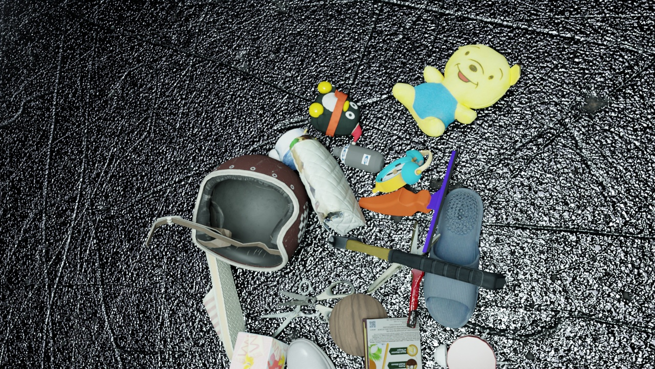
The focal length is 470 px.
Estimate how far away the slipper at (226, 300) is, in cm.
99.2
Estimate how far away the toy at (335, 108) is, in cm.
99.6
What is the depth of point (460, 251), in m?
0.83
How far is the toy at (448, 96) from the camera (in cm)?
92.8
